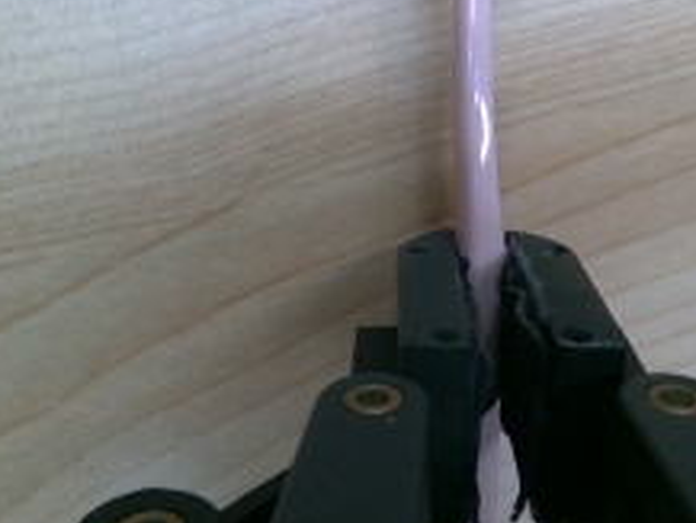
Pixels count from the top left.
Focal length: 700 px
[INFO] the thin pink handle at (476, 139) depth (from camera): 4 inches
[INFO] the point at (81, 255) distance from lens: 4 inches
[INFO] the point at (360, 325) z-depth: 4 inches
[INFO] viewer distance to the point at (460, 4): 4 inches
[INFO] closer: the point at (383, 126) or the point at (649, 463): the point at (649, 463)
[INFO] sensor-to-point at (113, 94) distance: 4 inches
